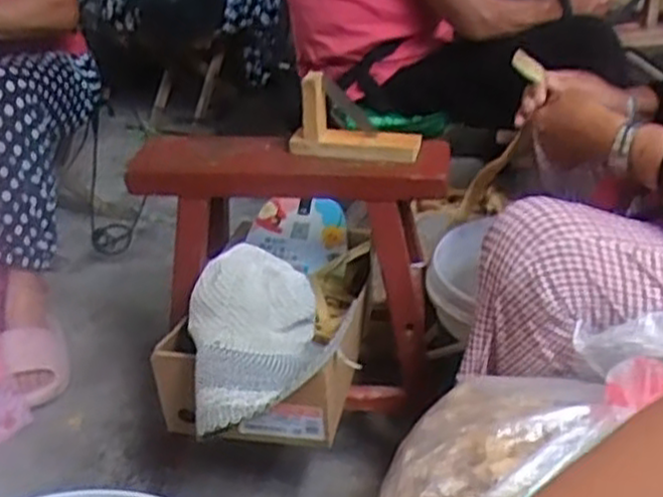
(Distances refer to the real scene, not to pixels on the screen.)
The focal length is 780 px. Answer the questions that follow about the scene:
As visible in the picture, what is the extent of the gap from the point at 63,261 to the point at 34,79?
52.3 cm

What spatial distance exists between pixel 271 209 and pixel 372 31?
45.9 cm

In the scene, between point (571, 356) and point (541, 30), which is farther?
point (541, 30)

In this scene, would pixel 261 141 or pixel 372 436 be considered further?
pixel 372 436

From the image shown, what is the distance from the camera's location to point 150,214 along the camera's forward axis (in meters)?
1.85

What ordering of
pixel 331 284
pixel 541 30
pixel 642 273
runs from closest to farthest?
pixel 642 273, pixel 331 284, pixel 541 30

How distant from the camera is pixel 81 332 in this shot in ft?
4.71

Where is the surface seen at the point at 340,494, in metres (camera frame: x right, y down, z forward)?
(0.012, 0.334, 1.057)

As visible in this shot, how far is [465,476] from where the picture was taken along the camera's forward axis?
67.3 cm

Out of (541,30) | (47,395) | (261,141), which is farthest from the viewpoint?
(541,30)

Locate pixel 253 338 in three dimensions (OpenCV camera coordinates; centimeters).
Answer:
(-8.5, 9.8, 84.9)

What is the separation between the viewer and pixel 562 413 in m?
0.70

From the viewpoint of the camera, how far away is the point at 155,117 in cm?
235.3

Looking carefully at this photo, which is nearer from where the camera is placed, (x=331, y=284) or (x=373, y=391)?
(x=373, y=391)

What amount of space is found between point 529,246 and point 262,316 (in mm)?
304

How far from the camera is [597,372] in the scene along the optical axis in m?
0.77

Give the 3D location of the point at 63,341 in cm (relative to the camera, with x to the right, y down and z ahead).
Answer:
(-46.2, 16.1, 135.7)

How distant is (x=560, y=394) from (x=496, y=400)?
63 mm

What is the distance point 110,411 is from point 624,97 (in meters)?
0.89

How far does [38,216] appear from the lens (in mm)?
1297

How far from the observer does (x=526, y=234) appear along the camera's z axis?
759 mm

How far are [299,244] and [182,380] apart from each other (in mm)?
322

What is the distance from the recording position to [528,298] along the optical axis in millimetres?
762
